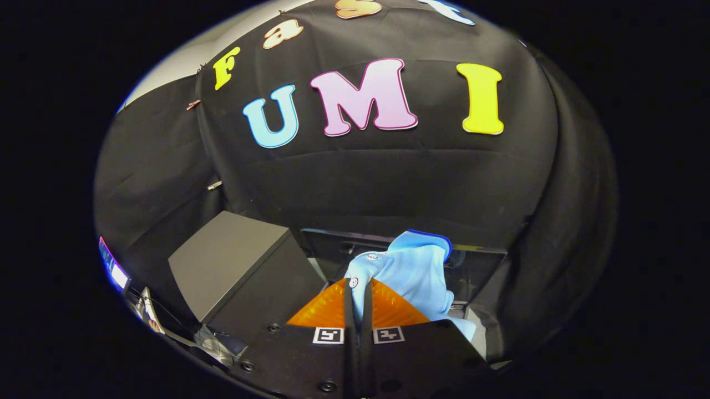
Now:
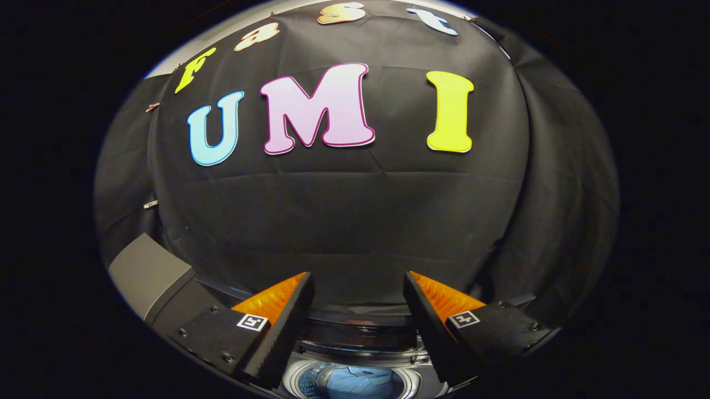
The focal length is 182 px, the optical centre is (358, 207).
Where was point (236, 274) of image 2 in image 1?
[299, 237]
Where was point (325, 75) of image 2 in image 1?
[367, 70]
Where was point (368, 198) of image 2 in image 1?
[415, 171]
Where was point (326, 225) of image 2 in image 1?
[382, 193]
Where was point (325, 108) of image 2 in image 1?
[373, 99]
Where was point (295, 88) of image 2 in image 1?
[343, 81]
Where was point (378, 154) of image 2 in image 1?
[421, 136]
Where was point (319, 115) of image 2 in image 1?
[368, 104]
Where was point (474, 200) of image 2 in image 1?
[505, 176]
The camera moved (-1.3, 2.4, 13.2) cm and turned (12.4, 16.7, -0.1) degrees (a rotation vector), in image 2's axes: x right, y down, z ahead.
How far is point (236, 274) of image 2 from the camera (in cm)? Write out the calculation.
Same point in image 1: (299, 237)
Lens distortion: too large to triangulate
Depth ≈ 77.9 cm
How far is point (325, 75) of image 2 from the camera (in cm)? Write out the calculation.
Same point in image 1: (367, 70)
Lens distortion: too large to triangulate
Depth ≈ 39.1 cm
